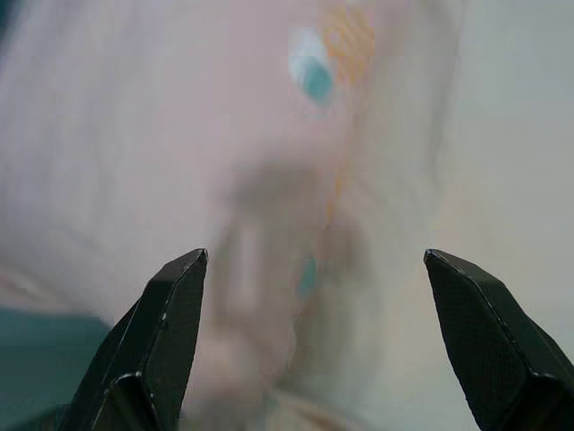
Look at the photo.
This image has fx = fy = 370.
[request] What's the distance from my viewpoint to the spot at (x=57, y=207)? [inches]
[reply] 6.7 inches
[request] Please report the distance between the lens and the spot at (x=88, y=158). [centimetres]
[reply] 17.0 centimetres
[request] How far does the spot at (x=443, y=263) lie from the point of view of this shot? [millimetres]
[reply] 101 millimetres
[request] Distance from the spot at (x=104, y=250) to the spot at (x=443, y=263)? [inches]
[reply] 5.5 inches
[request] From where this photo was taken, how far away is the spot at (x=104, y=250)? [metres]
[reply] 0.165 metres
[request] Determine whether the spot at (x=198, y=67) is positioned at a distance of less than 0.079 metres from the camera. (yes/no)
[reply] no
